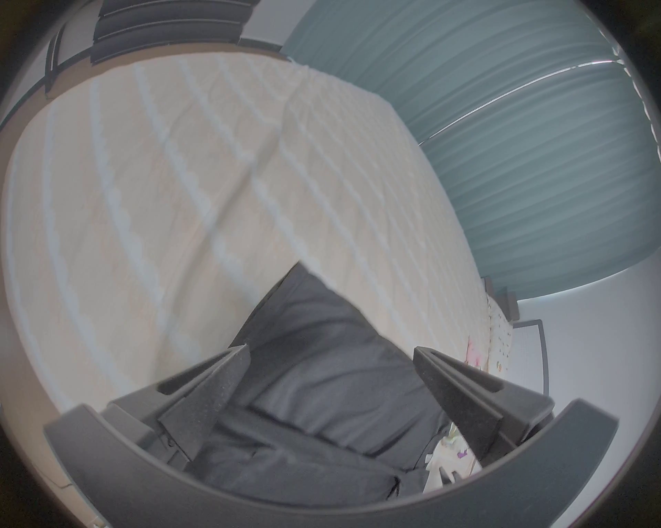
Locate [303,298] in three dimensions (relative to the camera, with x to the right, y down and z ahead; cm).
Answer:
(-2.7, 3.6, 18.7)

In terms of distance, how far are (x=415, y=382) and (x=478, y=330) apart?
77.6cm

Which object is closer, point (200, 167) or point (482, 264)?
point (200, 167)

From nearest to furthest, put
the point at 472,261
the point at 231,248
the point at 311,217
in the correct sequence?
1. the point at 231,248
2. the point at 311,217
3. the point at 472,261

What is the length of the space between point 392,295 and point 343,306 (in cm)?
13.8

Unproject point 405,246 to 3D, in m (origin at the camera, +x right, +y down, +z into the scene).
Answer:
(0.169, -0.039, 0.380)

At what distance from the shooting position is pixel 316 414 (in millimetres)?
158

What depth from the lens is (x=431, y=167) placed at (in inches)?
35.96

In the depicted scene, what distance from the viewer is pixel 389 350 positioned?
25.2cm

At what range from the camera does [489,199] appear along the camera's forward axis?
103.6 centimetres

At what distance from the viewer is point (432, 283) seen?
1.437ft

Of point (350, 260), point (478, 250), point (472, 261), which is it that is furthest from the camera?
point (478, 250)

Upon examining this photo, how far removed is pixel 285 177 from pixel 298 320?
0.184 metres

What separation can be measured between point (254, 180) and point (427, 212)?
1.839 ft

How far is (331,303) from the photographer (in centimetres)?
20.1

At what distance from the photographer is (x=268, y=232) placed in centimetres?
19.2

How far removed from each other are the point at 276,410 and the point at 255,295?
116 millimetres

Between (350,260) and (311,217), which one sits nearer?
(311,217)

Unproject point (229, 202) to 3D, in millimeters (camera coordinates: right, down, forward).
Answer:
(-105, -65, 168)

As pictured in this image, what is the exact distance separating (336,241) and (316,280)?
0.078 m

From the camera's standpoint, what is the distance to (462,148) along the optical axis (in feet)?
3.167

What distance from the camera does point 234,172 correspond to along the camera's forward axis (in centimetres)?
17.7

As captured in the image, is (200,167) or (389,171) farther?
(389,171)
